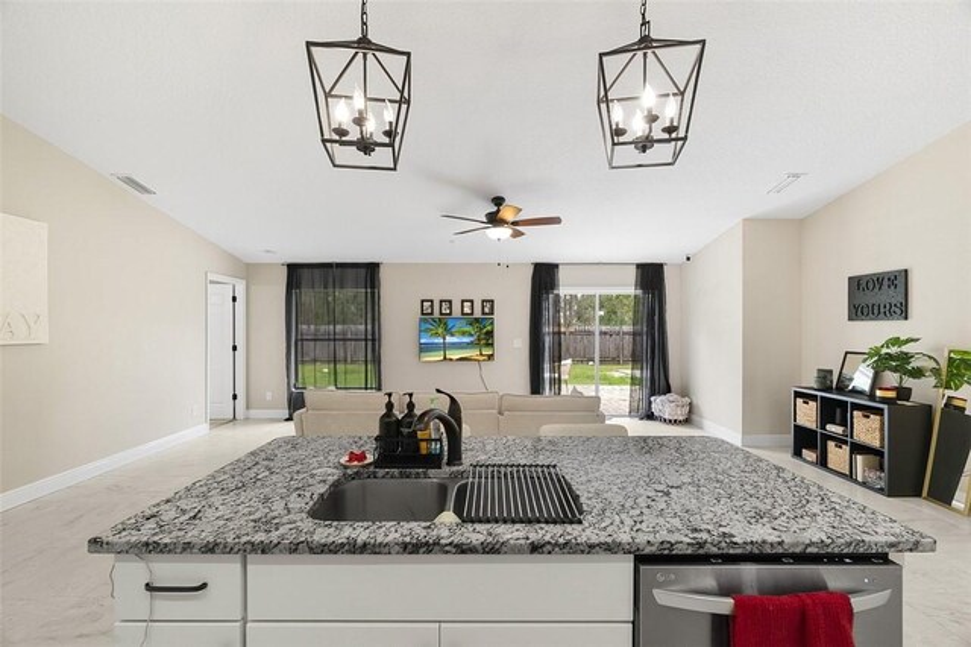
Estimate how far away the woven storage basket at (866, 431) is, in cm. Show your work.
Endpoints: (868, 411), (868, 445)
Real size ≈ 29.9 cm
Size in the image = 445 - 411 = 34 px
Focal length ≈ 470 px
Distance from the camera = focal length × real size / size in the image = 470 × 29.9 / 34 = 413.3 cm
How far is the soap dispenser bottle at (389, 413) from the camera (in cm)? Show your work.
Endpoints: (392, 392), (387, 439)
Real size ≈ 16.3 cm
Size in the image = √((392 - 387)² + (439 - 392)²) = 47 px
Distance from the camera = focal length × real size / size in the image = 470 × 16.3 / 47 = 163.0 cm
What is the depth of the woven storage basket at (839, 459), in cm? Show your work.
Endpoints: (838, 441), (838, 472)
Real size ≈ 29.7 cm
Size in the image = 472 - 441 = 31 px
Distance from the camera = focal length × real size / size in the image = 470 × 29.7 / 31 = 450.3 cm
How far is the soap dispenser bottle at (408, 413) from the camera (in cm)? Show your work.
Endpoints: (412, 392), (405, 434)
Real size ≈ 15.0 cm
Size in the image = √((412 - 405)² + (434 - 392)²) = 43 px
Distance from the camera = focal length × real size / size in the image = 470 × 15.0 / 43 = 164.0 cm
